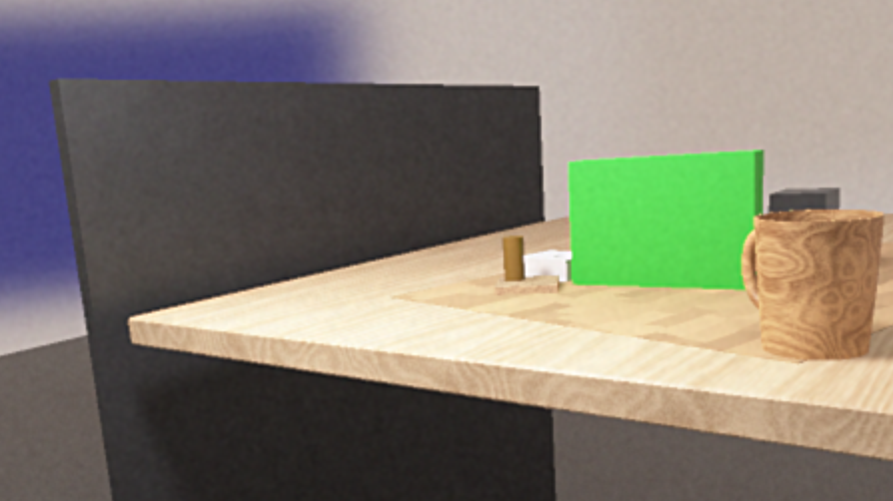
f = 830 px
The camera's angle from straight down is 83 degrees.
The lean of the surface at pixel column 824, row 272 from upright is 3 degrees.
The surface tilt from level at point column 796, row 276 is 86 degrees.
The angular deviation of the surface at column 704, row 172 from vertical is 0 degrees.
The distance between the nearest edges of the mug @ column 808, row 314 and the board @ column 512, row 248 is 234 mm.
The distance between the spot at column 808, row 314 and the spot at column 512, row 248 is 371 mm.
